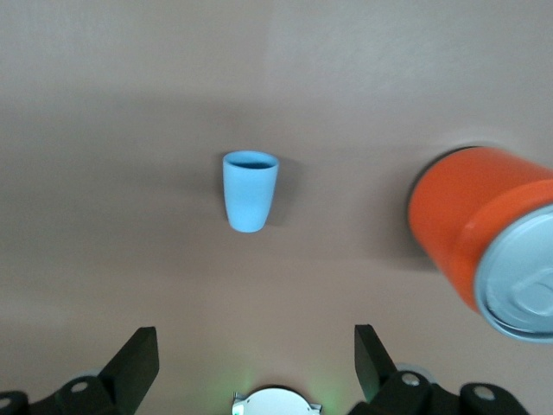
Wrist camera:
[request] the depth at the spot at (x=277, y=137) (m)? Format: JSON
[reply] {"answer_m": 0.495}
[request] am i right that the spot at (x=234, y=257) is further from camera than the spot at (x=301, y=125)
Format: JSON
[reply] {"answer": true}
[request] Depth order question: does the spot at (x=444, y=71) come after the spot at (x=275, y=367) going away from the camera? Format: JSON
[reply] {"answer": false}
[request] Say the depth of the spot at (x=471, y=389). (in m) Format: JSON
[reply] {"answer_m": 0.099}
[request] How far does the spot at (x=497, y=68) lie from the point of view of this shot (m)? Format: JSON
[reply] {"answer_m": 0.441}
